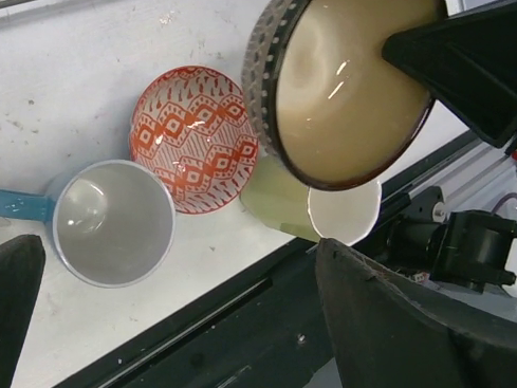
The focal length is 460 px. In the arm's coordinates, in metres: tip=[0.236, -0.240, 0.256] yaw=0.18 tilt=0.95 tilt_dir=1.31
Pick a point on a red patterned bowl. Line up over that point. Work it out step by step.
Red patterned bowl: pixel (195, 144)
Going straight down, the gripper lands at: (65, 209)
Error right in the image ≈ 0.142 m
Error up in the image ≈ 0.046 m
Image right, in the arm's axes = (cos(yaw), sin(yaw)) = (cos(0.18), sin(0.18)) = (0.984, 0.179)
Image up, in the arm's axes = (-sin(yaw), cos(yaw)) = (-0.179, 0.984)
Move = error right × image right + error up × image up = 0.142 × (0.984, 0.179) + 0.046 × (-0.179, 0.984) = (0.131, 0.071) m
Goal = tip + move = (0.236, -0.240) + (0.131, 0.071) = (0.367, -0.169) m
Distance to move = √(0.131² + 0.071²) = 0.149 m
Lined up before the move (within 0.02 m)? 0.149 ≥ 0.02, so no
